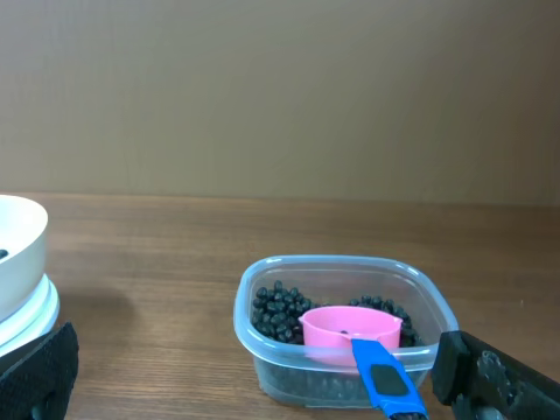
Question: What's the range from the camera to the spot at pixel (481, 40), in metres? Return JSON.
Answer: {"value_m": 0.540}

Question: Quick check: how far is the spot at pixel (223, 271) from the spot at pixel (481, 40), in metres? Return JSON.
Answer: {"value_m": 0.477}

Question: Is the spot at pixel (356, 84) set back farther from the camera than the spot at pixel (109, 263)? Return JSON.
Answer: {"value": true}

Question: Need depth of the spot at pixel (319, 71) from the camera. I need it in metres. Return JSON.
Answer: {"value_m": 0.553}

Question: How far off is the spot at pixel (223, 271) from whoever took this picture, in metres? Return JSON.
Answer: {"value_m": 0.442}

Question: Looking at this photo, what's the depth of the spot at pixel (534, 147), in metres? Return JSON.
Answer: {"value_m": 0.613}

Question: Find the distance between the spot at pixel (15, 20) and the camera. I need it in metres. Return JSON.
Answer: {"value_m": 0.509}

